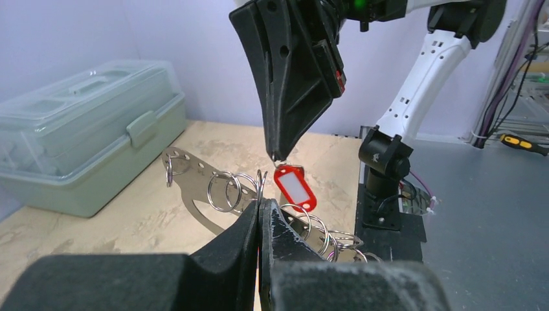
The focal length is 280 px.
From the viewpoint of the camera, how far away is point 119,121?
1.990 feet

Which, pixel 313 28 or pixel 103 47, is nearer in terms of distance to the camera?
pixel 313 28

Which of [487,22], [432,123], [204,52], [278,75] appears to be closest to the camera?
[278,75]

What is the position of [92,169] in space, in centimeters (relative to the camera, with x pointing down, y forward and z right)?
(2.2, 53.4, -36.2)

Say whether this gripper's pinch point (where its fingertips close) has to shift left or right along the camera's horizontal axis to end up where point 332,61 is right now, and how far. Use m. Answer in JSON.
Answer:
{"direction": "right", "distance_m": 0.053}

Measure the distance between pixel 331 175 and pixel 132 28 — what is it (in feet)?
2.491

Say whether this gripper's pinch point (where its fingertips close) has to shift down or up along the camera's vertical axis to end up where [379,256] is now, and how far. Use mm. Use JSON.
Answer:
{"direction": "down", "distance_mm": 143}

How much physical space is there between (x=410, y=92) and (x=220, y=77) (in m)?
0.585

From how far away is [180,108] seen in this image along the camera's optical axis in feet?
2.635

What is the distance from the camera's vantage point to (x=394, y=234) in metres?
0.505

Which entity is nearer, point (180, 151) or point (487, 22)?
point (180, 151)

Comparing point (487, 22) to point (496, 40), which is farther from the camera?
point (496, 40)

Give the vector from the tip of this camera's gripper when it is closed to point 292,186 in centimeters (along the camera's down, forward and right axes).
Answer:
(-0.2, 6.4, 1.8)

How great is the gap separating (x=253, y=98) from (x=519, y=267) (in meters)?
0.737

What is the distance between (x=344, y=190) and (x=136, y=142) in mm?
486

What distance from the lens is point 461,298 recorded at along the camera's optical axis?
0.405 meters

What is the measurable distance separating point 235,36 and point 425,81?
0.534 m

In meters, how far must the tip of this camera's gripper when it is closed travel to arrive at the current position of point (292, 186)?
0.067

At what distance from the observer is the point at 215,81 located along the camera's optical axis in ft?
2.896

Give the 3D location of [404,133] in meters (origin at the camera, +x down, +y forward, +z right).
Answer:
(-0.043, 0.483, 0.219)

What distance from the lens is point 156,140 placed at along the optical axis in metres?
0.719

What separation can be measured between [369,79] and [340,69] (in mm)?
559

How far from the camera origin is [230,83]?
0.872 meters

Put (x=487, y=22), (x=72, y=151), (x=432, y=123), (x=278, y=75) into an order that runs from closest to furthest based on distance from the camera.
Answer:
(x=278, y=75)
(x=487, y=22)
(x=72, y=151)
(x=432, y=123)

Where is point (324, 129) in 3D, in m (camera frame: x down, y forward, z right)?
(-0.088, 0.870, 0.143)

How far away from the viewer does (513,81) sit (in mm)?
636

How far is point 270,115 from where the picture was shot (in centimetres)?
20.8
